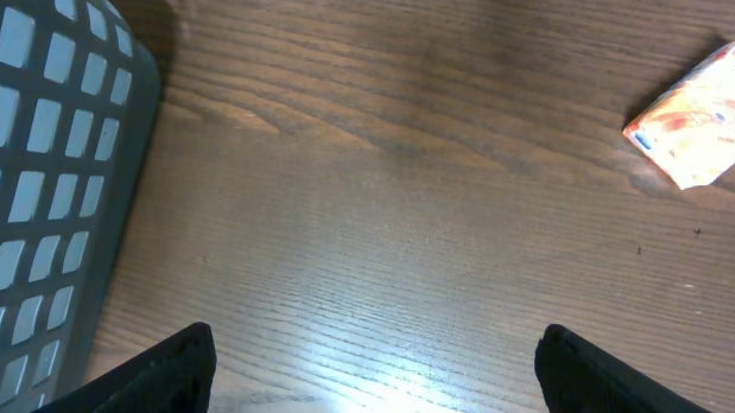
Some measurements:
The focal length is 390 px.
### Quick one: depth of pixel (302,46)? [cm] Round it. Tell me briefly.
In camera coordinates, pixel (302,46) has a depth of 28 centimeters.

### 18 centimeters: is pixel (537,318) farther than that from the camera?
Yes.

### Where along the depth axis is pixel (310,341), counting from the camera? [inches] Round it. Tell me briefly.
Along the camera's viewing axis, pixel (310,341) is 11 inches out.

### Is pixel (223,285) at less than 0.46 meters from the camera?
Yes.

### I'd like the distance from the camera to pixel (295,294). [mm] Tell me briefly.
Looking through the camera, pixel (295,294) is about 280 millimeters away.

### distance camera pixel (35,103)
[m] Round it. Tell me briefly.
Pixel (35,103) lies at roughly 0.18 meters from the camera.

